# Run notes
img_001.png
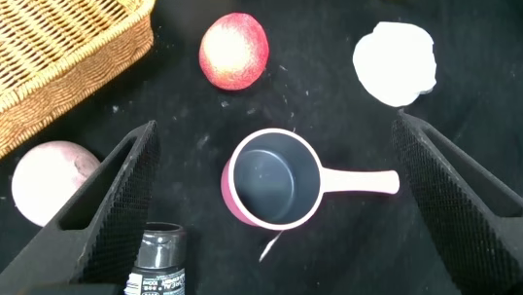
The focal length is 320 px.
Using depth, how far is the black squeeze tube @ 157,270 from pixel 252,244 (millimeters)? They're about 98 mm apart.
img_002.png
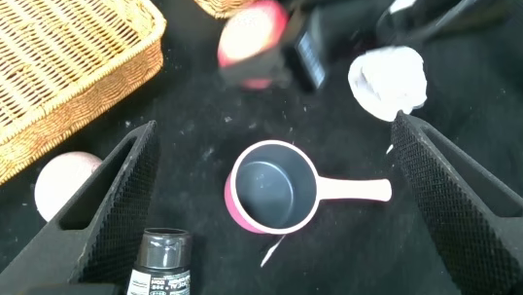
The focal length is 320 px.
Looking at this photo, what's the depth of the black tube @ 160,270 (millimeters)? It's about 252 mm away.
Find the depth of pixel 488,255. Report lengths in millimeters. Roughly 77 mm.
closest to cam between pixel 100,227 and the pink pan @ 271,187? Pixel 100,227 is nearer.
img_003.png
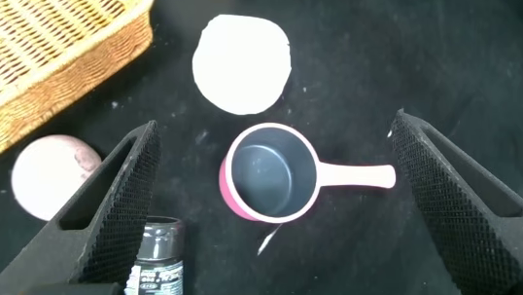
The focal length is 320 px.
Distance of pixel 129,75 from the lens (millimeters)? Maybe 312 mm.
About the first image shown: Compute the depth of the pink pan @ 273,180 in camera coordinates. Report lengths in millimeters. Maybe 325 mm.
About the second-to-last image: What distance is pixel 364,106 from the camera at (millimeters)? Somewhere near 421 mm.
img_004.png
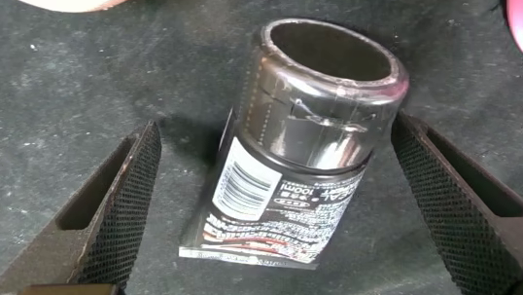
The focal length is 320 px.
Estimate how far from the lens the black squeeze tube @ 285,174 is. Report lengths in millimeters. It's roughly 93 mm from the lens.
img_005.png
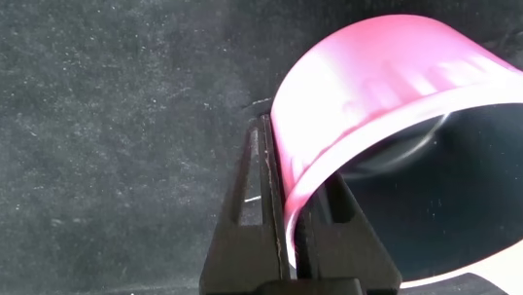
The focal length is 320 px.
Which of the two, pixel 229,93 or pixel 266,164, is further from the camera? The more distant is pixel 229,93.
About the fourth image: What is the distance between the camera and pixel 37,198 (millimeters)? Roughly 149 mm from the viewpoint.
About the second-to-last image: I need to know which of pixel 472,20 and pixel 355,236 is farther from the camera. The more distant is pixel 355,236.
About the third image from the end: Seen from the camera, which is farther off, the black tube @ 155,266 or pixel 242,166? Pixel 242,166 is further.
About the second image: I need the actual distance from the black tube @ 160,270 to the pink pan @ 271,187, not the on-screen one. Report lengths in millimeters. Straight line: 143 mm.
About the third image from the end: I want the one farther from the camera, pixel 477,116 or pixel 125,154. Pixel 477,116 is the more distant one.
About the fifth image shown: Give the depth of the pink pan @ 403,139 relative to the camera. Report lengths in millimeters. It's 116 mm away.
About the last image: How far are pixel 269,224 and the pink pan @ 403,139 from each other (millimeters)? They're about 70 mm apart.
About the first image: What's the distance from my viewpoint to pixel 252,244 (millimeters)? About 305 mm.
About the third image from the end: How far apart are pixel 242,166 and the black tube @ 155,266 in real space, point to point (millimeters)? About 127 mm apart.
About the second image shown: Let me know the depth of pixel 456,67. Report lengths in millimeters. Roughly 496 mm.
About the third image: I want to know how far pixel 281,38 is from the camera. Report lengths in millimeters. Depth: 379 mm.
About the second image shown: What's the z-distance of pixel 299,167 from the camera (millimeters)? Estimated at 322 mm.
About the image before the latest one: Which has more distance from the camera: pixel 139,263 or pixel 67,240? Pixel 139,263, it's more distant.
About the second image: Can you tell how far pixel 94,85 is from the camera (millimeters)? Somewhere near 269 mm.
